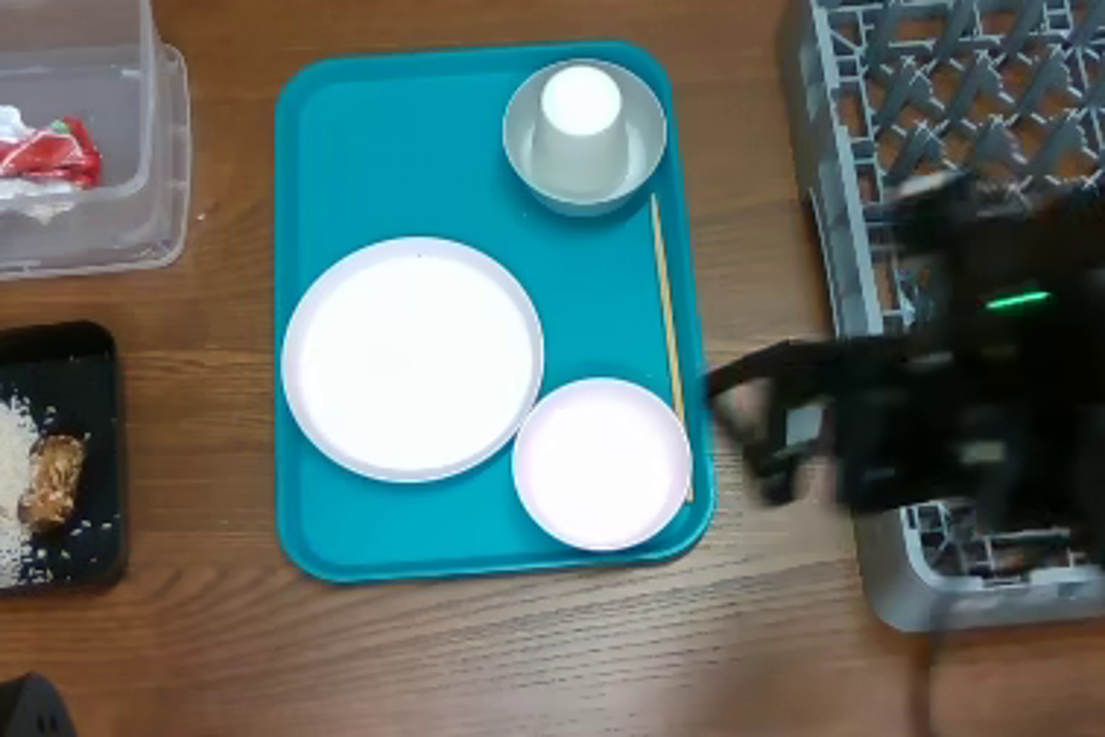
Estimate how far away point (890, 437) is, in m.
0.528
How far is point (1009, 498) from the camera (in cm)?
49.8
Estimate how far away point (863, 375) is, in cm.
51.5
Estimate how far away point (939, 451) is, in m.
0.517
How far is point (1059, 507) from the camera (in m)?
0.478
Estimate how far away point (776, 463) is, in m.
0.533
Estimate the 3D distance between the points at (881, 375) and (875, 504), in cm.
5.2
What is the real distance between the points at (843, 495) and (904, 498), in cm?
2.7
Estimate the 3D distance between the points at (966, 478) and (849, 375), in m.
0.059
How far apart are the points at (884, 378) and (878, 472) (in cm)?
3.8
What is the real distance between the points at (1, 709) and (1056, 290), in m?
0.381
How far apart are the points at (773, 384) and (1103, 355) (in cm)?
13.4
